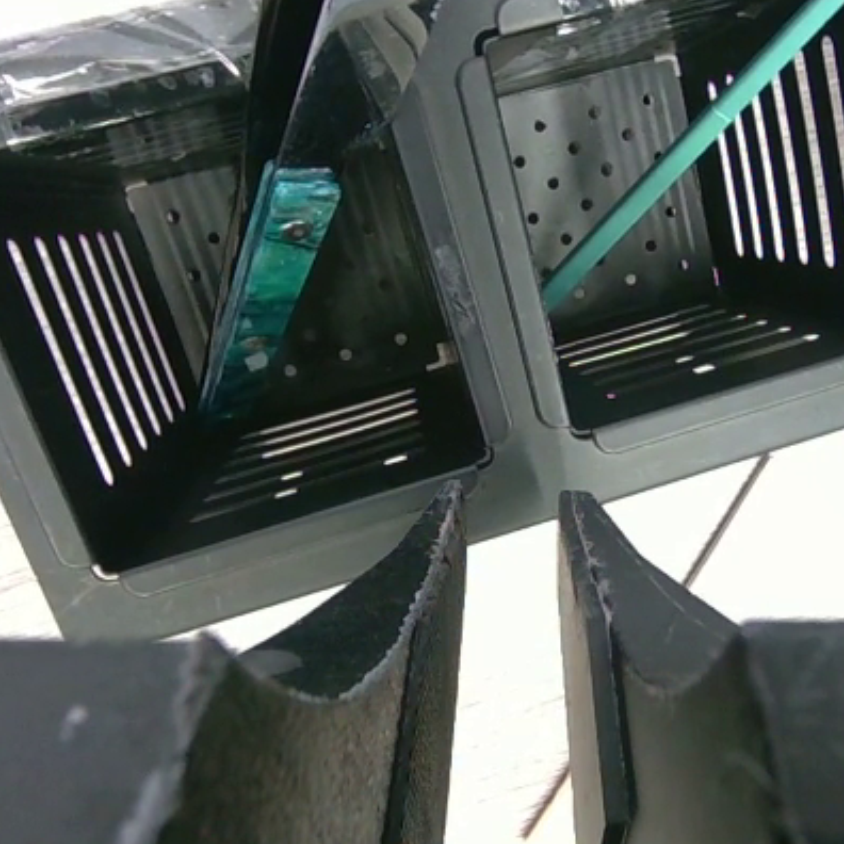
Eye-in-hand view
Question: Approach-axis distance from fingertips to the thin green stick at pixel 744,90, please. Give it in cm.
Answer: About 7.8 cm.

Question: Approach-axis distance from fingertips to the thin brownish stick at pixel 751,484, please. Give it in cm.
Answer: About 9.6 cm.

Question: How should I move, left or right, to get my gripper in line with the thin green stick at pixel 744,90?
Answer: Right.

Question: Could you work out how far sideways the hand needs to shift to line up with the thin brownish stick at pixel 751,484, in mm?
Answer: 85 mm right.

